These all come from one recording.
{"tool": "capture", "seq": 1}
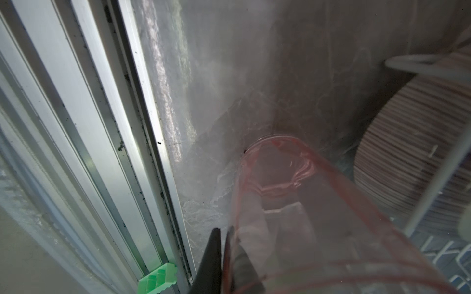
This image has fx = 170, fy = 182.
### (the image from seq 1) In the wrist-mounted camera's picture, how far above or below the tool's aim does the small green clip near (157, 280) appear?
Should be 14.3 centimeters down.

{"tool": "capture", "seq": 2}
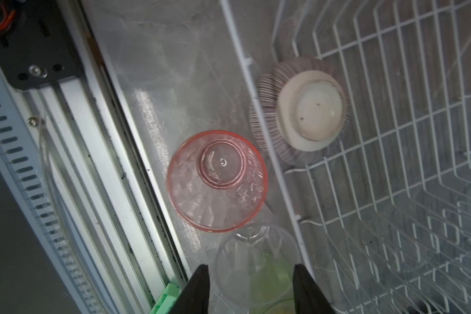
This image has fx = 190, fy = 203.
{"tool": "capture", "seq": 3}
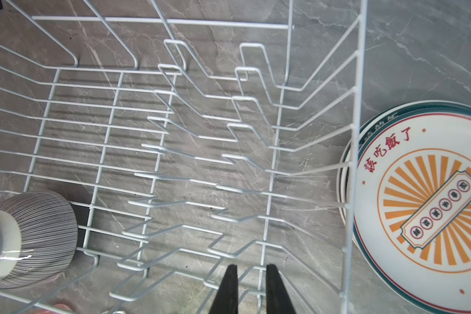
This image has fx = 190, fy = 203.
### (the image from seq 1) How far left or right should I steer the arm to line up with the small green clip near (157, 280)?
8.6 centimeters left, roughly.

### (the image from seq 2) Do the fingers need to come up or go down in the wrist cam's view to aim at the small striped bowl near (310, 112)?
Up, in the image.

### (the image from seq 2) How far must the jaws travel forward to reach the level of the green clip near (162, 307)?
Something like 8.7 centimeters.

